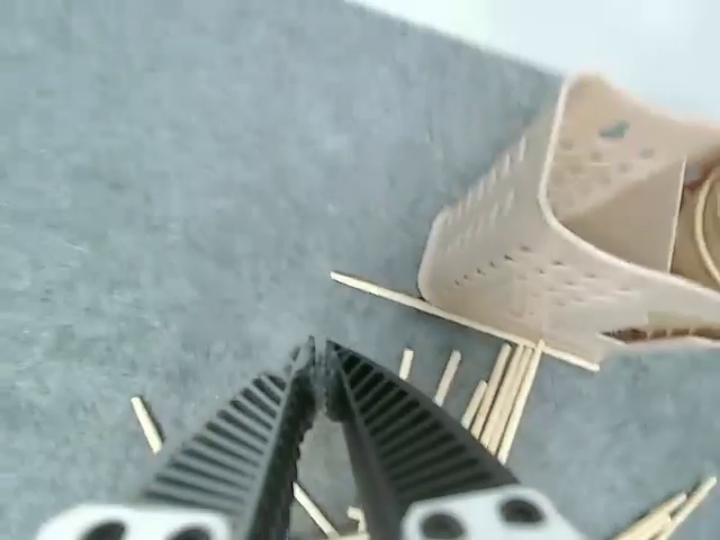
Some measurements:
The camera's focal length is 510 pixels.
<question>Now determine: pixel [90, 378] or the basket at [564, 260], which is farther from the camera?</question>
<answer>pixel [90, 378]</answer>
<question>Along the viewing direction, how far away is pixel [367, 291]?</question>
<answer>Roughly 33.2cm from the viewpoint.</answer>
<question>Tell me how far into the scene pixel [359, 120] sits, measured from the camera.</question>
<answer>Pixel [359, 120] sits about 35.9cm away.</answer>
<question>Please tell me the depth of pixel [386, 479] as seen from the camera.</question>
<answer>It's roughly 8.5cm from the lens.</answer>
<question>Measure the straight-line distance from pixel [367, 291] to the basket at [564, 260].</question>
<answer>Approximately 14.5cm.</answer>
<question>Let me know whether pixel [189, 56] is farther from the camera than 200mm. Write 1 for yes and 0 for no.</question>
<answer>1</answer>
